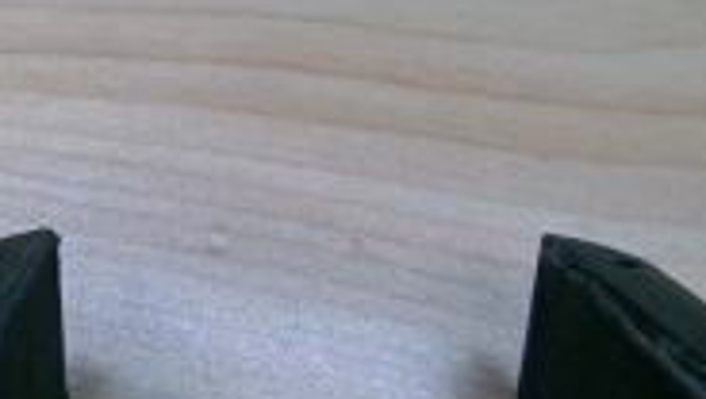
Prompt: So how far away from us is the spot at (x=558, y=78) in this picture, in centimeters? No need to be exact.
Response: 14 centimeters

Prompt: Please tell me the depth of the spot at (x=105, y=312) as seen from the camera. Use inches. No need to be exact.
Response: 4 inches

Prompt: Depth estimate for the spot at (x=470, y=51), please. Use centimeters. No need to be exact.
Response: 14 centimeters

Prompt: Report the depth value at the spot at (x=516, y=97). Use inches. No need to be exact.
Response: 5 inches

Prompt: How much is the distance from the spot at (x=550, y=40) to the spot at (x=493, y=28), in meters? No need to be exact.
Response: 0.01 meters

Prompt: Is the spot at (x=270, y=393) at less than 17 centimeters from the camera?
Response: yes

